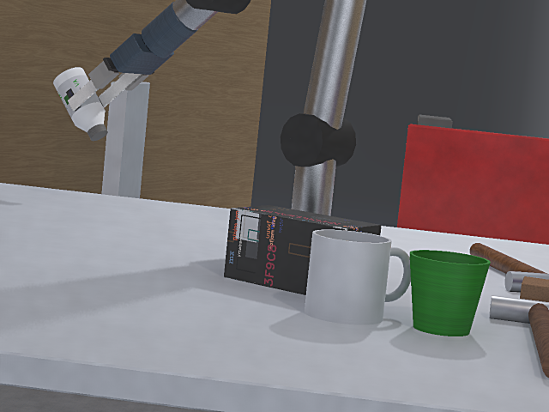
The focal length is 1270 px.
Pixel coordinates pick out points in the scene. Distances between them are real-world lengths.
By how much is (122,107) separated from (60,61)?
3.215ft

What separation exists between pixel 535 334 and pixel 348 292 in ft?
0.654

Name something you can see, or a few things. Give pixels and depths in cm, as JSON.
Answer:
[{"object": "mug", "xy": [352, 276], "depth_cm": 134.5}, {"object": "cup", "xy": [445, 290], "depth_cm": 132.8}]

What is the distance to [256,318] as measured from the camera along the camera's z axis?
4.366ft

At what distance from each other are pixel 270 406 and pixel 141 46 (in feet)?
3.187

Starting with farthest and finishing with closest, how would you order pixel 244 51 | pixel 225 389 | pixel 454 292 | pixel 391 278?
1. pixel 244 51
2. pixel 391 278
3. pixel 454 292
4. pixel 225 389

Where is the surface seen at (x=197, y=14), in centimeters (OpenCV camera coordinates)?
(-11.5, -28.7, 189.3)

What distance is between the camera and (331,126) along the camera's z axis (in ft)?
5.645

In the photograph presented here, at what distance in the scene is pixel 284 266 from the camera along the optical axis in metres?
1.508

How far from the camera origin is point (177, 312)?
132.1 centimetres

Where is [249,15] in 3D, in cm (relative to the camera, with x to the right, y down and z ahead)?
(-13.4, -101.0, 669.8)

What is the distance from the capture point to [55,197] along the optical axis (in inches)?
85.06

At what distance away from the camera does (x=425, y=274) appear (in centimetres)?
133.5

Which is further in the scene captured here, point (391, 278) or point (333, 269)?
point (391, 278)

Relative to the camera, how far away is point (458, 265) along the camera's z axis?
1320 mm

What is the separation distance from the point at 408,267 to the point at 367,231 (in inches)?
4.17

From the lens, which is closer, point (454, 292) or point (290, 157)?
point (454, 292)

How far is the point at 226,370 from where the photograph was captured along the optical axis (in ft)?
3.615
